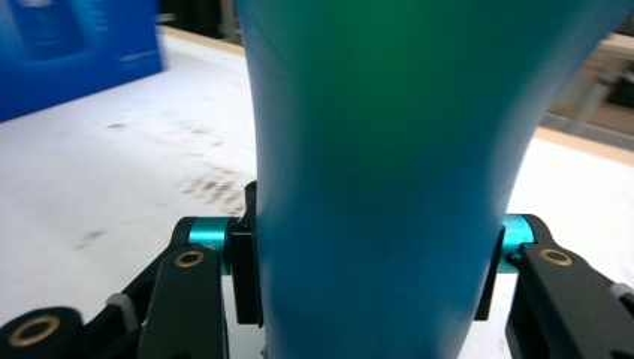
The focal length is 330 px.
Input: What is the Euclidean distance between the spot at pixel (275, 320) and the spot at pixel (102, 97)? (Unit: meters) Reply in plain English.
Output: Looks like 0.375 meters.
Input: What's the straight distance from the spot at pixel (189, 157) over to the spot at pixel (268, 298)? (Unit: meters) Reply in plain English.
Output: About 0.228 meters apart.
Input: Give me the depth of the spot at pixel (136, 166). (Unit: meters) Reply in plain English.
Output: Somewhere near 0.262 meters.
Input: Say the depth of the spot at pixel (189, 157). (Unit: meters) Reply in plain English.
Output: Estimated at 0.278 meters.
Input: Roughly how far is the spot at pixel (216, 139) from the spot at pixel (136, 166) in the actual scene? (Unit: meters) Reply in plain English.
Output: That's roughly 0.072 meters.
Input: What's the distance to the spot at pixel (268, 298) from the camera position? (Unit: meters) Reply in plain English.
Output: The spot at pixel (268, 298) sits about 0.077 meters away.
